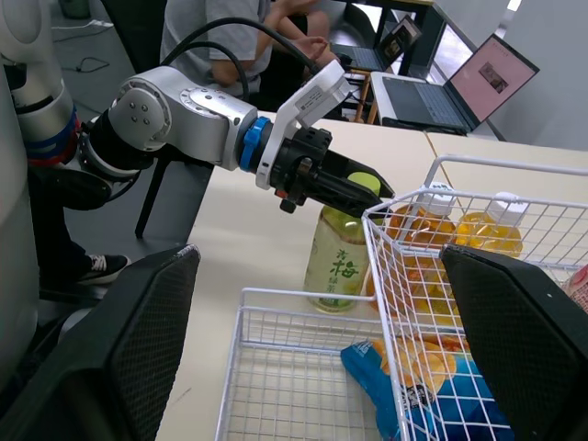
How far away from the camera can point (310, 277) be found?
0.387m

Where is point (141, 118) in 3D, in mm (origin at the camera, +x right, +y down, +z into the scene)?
(-133, -92, 316)

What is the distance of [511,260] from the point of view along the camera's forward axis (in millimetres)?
81

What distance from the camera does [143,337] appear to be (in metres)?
0.065

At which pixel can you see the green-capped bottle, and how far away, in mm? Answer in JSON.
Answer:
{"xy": [338, 263], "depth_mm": 345}

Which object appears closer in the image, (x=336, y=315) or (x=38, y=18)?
(x=38, y=18)

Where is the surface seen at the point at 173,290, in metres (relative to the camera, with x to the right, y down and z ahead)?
(-0.027, 0.015, 0.081)

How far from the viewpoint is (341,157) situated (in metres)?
0.334

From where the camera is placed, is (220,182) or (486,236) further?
(220,182)

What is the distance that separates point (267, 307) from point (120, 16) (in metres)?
0.977

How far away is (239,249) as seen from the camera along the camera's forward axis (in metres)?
0.446

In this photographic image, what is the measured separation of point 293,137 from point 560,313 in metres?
0.258

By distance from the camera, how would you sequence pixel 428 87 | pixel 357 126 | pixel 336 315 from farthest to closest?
pixel 428 87 → pixel 357 126 → pixel 336 315

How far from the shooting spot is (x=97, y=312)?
64 millimetres

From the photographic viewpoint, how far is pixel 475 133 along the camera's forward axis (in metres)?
1.121

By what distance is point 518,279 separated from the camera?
7.2 cm

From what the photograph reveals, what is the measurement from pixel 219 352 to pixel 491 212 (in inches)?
11.37
